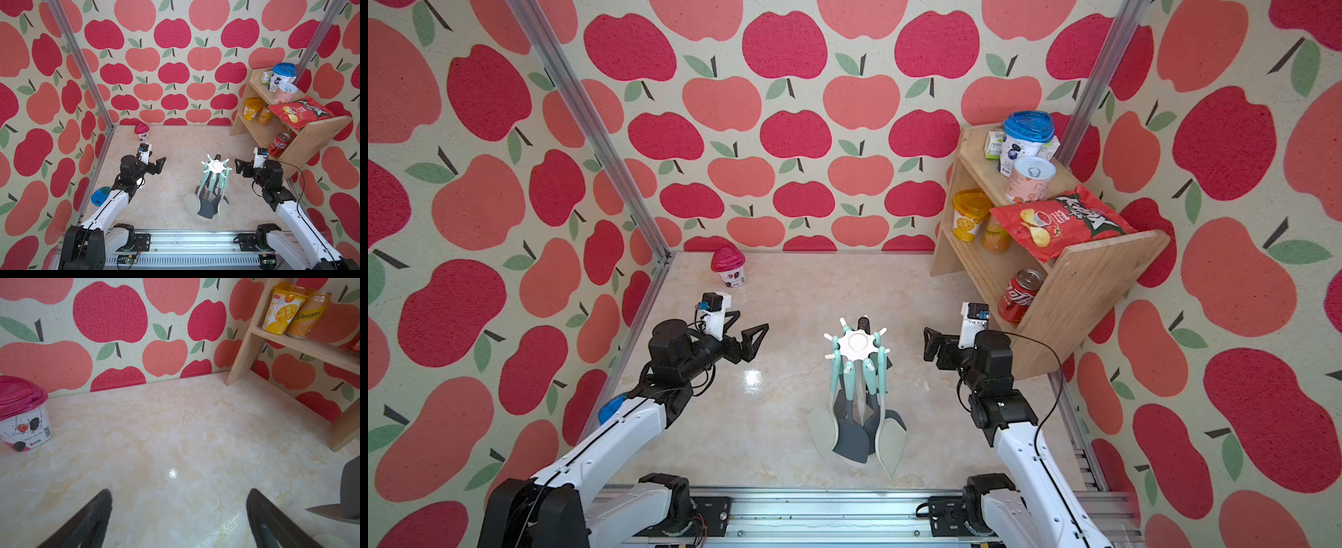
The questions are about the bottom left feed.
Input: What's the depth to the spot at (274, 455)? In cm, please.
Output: About 39.8 cm.
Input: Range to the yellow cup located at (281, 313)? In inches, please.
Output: About 16.9 in.
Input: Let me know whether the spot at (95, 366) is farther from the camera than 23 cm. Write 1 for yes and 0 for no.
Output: 1
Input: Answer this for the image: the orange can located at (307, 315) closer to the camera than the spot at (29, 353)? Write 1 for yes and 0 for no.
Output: 0
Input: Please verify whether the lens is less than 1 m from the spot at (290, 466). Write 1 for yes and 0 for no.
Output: 1
